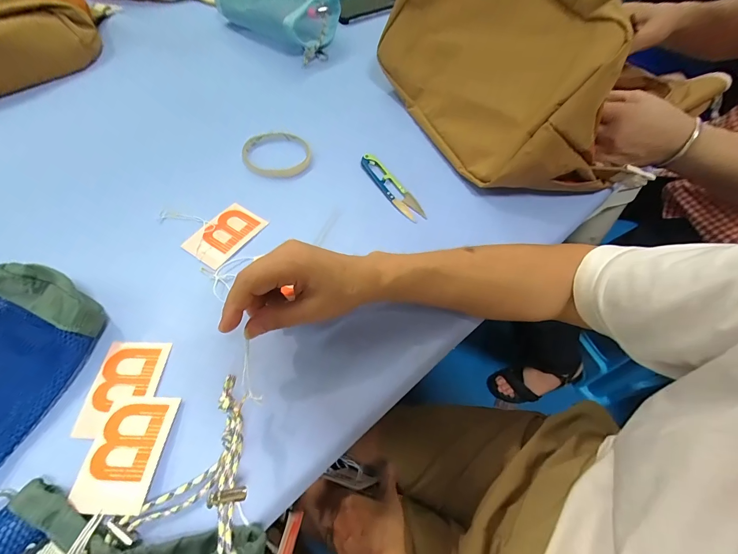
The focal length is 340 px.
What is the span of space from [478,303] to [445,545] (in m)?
0.304

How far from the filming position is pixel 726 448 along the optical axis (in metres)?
0.191

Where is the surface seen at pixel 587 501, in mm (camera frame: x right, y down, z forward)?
(187, 192, 294)

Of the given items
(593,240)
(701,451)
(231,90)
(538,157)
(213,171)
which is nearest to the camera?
(701,451)

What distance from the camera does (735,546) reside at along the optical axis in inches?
6.98

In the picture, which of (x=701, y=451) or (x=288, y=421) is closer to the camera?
(x=701, y=451)

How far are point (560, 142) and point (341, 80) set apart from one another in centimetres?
35.0

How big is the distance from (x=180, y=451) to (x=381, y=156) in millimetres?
417

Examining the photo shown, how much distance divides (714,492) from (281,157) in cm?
49.4

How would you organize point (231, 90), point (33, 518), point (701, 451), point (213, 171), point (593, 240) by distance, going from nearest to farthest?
point (701, 451) → point (33, 518) → point (213, 171) → point (231, 90) → point (593, 240)

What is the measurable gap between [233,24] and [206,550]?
751mm

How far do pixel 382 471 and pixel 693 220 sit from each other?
650 mm

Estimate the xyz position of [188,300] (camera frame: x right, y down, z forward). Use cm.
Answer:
(-17.7, 2.3, 33.8)

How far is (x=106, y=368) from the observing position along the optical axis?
302mm

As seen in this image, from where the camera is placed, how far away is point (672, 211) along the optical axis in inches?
24.21

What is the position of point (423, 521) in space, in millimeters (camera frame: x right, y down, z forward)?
(68, 308, 435)

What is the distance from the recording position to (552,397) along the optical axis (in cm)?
104.7

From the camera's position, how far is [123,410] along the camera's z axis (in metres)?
0.279

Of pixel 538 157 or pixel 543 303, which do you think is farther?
pixel 538 157

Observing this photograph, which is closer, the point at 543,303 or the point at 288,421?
the point at 288,421

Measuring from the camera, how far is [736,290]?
0.694ft

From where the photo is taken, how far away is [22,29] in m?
0.483

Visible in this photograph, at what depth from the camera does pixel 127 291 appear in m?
0.345
